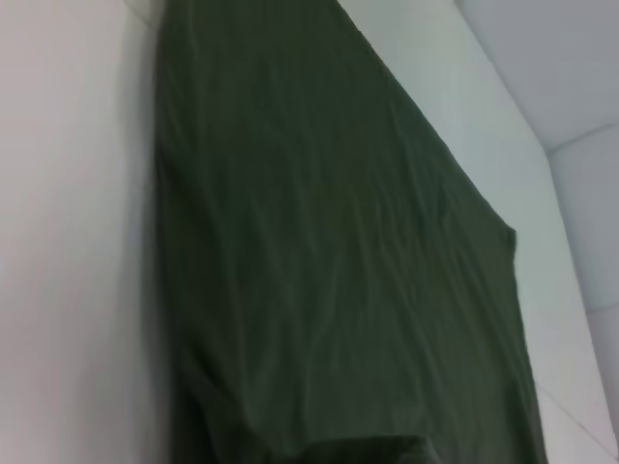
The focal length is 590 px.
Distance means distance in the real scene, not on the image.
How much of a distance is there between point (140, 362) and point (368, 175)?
0.834ft

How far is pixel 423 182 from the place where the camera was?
514mm

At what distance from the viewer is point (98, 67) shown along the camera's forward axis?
0.834 feet

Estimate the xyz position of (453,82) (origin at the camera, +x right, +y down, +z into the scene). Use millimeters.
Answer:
(182, -186, 720)

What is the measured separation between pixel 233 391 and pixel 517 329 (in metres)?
0.407

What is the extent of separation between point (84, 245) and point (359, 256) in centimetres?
20.1

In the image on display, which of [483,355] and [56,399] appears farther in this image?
[483,355]

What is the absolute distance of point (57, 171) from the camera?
0.220 metres

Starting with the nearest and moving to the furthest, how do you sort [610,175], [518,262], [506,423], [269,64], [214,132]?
1. [214,132]
2. [269,64]
3. [506,423]
4. [518,262]
5. [610,175]

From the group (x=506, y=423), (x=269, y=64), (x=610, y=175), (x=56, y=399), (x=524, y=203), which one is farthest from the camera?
(x=610, y=175)

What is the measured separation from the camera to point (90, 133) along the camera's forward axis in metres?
0.238

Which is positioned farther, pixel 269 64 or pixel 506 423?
pixel 506 423

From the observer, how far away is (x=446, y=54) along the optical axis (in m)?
0.741

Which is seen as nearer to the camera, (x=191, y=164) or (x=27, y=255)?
(x=27, y=255)

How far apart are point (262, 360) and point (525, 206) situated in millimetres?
628

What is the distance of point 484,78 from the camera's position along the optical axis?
86.9 centimetres

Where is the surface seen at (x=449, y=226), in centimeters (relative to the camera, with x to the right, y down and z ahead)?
(13.0, -0.8, 52.8)

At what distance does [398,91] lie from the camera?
540mm

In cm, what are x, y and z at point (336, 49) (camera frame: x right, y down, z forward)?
(2.5, -14.4, 45.8)

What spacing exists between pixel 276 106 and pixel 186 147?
0.097 metres

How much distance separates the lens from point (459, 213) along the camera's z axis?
1.848ft

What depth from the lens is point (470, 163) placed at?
0.663m

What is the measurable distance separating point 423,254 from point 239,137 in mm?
209
